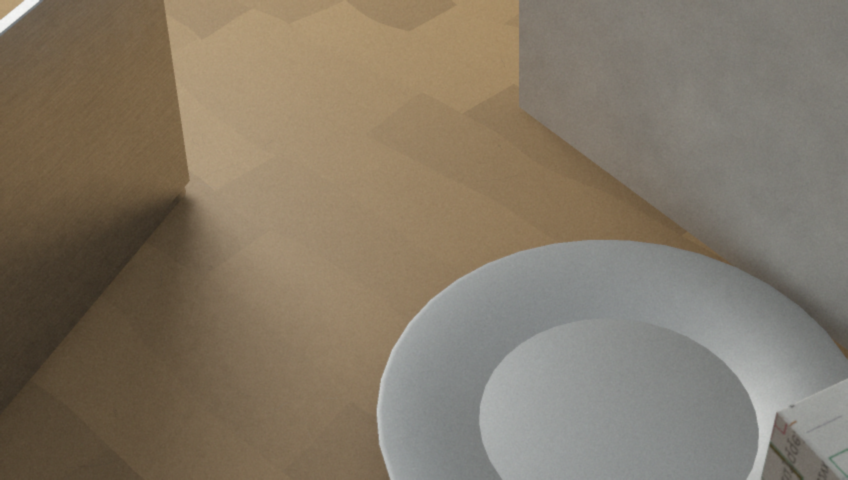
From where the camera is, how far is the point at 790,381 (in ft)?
2.050

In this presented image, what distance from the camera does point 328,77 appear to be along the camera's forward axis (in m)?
0.891

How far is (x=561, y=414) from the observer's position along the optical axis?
0.625 metres

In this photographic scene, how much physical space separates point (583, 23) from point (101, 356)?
0.365 m

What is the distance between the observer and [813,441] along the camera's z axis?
0.349 metres

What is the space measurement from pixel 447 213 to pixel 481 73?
0.167 metres

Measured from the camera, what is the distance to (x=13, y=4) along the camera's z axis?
39.48 inches

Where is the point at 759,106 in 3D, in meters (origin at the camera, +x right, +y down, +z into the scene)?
(0.185, -0.074, 0.631)

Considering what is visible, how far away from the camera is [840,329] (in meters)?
0.651

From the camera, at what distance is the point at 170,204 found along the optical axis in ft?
2.536

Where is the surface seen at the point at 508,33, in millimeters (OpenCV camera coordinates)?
(68, -166, 924)

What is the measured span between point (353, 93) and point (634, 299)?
0.300 m

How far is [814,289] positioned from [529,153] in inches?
9.03

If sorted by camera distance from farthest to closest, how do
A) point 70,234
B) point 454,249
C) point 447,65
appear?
point 447,65, point 454,249, point 70,234

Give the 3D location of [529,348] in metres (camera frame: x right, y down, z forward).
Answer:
(0.061, 0.063, 0.662)

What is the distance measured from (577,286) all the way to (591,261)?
0.021 meters

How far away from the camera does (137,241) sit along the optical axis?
2.437 ft

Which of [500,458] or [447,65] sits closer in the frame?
[500,458]

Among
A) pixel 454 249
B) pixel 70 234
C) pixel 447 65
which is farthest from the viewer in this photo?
pixel 447 65

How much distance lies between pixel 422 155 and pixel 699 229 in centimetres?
20.2

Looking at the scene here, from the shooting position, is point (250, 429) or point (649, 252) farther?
point (649, 252)

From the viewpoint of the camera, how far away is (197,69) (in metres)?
0.909
